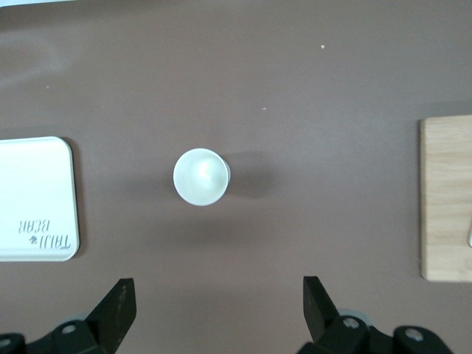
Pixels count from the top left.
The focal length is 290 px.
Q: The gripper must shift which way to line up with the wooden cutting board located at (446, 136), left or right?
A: Right
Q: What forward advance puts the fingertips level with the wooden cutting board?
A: Roughly 24.6 cm
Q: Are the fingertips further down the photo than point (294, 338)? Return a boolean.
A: False
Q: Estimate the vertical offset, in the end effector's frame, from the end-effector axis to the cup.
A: 3.4 cm up
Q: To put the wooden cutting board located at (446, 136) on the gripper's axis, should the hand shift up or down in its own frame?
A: Up
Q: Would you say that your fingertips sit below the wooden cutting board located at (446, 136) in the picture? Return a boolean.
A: True
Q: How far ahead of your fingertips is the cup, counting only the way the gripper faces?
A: Roughly 28.5 cm
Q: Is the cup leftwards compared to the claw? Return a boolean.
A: True
